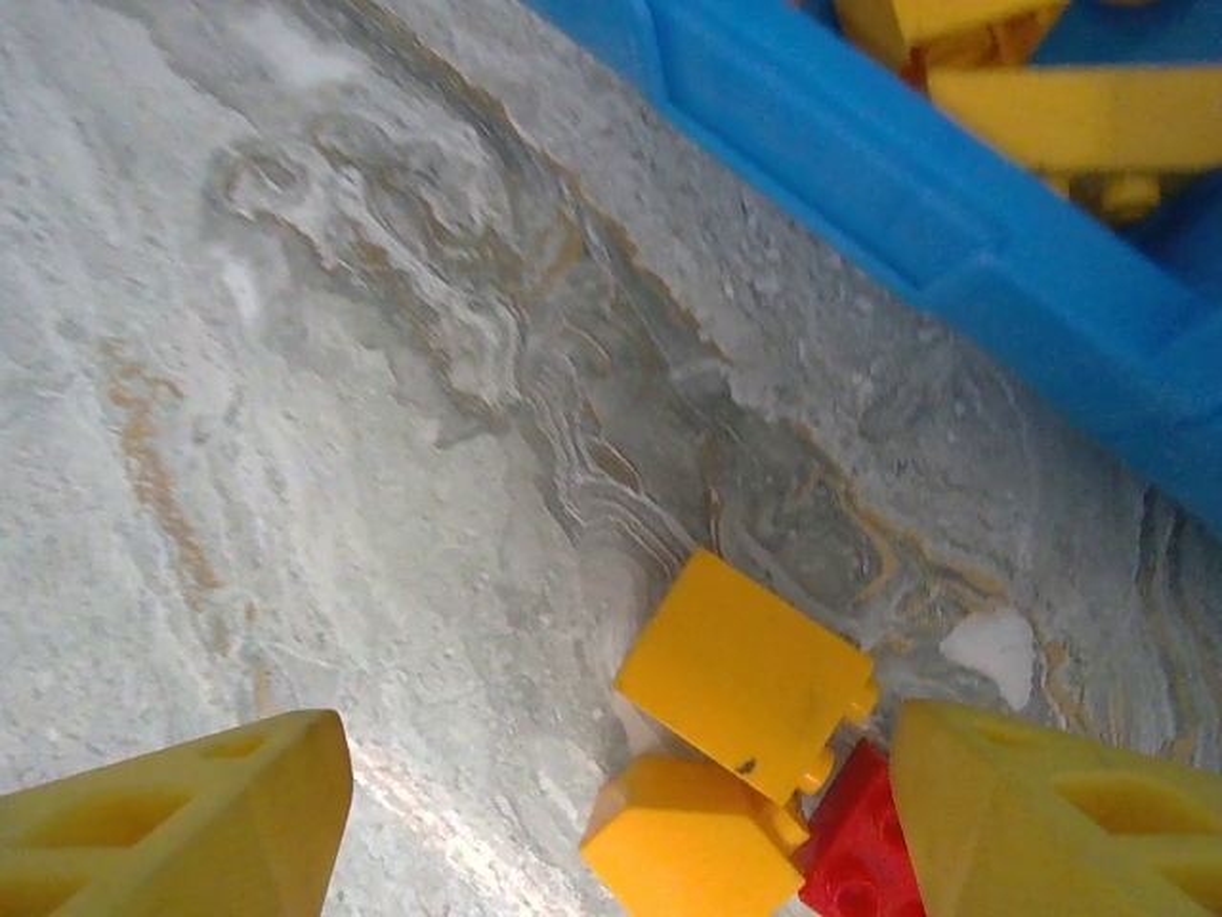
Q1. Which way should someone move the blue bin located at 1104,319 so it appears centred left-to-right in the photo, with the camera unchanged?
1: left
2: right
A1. 1

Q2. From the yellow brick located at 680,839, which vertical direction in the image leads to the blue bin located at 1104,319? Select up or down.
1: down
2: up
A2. 2

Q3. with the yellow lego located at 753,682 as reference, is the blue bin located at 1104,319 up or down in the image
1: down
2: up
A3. 2

